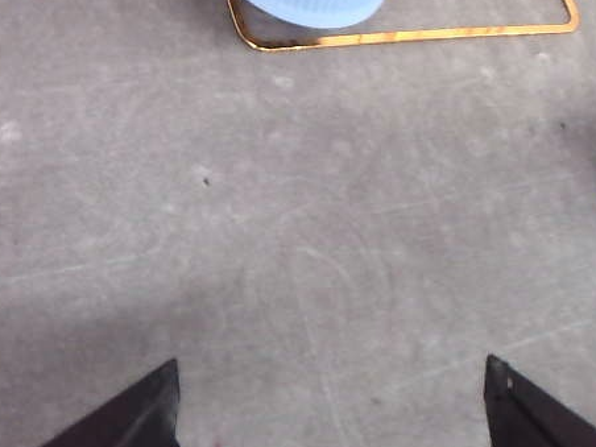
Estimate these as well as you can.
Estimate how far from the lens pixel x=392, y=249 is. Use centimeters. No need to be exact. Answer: roughly 29 cm
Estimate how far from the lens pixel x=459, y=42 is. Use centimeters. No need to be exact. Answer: roughly 35 cm
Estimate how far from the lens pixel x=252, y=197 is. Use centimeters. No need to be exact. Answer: roughly 28 cm
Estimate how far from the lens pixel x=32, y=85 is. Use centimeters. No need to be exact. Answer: roughly 26 cm
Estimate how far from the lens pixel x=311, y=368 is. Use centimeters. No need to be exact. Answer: roughly 25 cm
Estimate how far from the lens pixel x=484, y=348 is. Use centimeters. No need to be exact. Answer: roughly 28 cm
